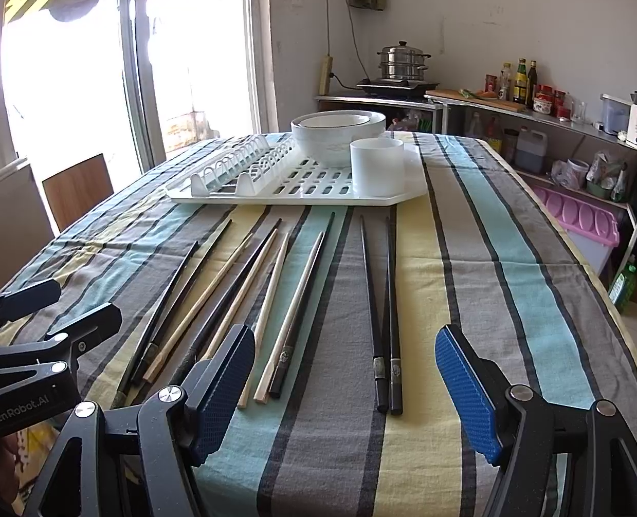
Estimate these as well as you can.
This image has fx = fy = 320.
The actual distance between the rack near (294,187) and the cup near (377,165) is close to 0.130 m.
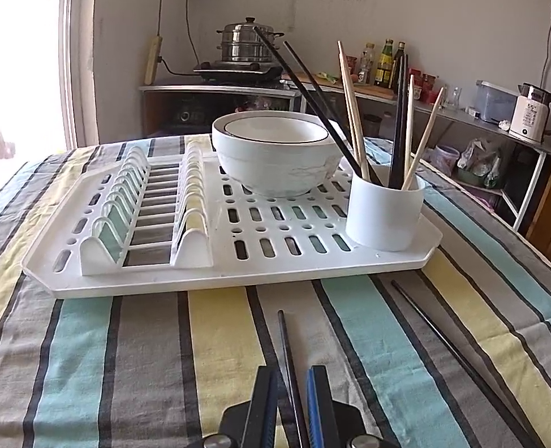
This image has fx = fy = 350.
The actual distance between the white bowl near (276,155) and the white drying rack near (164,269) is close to 0.151 m.
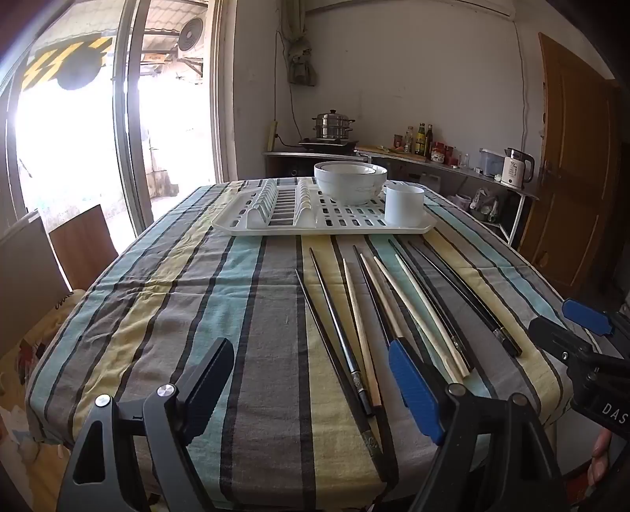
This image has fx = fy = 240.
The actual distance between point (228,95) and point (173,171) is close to 0.802 m.
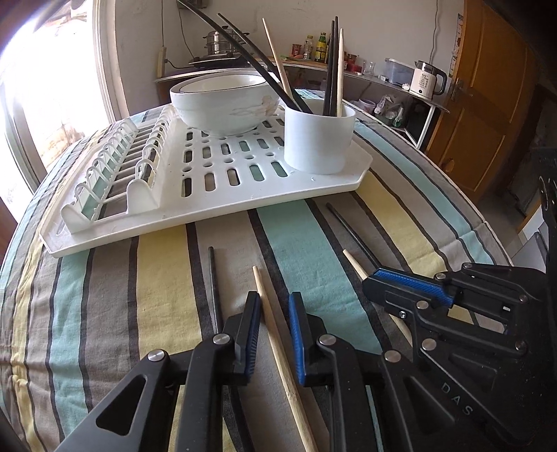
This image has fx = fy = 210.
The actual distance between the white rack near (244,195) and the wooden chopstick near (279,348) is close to 0.121 m.
